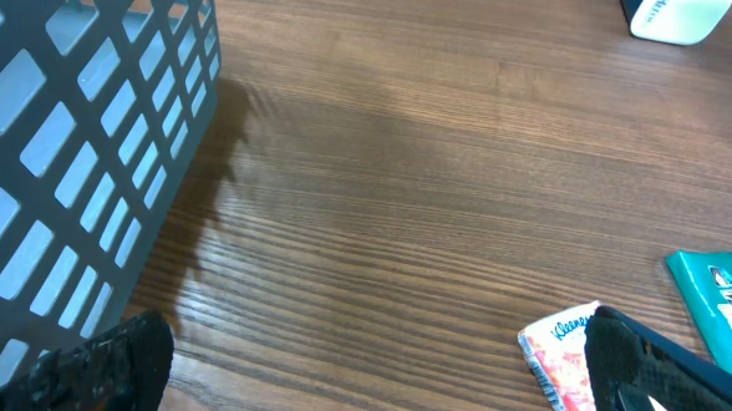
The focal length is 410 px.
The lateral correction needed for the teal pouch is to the right.
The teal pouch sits 28 centimetres from the camera.
